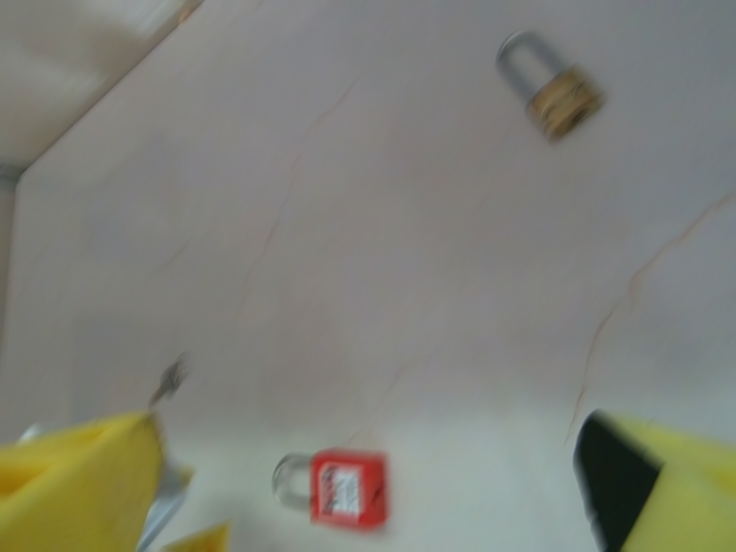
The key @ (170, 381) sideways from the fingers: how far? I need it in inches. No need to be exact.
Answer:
left by 7 inches
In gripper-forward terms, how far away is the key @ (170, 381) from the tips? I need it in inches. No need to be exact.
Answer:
10 inches
